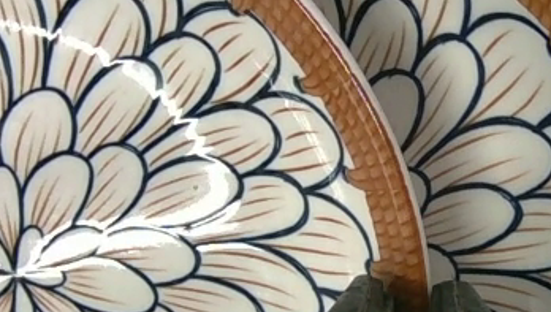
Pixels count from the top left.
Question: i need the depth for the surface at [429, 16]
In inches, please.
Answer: Close to 5.4 inches.

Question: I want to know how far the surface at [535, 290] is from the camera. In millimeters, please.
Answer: Depth: 133 millimeters.

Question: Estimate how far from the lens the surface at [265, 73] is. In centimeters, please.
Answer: 15.2 centimeters, roughly.

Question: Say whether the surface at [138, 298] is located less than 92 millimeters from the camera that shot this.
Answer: no

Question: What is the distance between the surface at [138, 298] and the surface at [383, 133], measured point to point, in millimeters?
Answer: Straight line: 81 millimeters.

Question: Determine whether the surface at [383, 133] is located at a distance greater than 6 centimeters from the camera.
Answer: yes

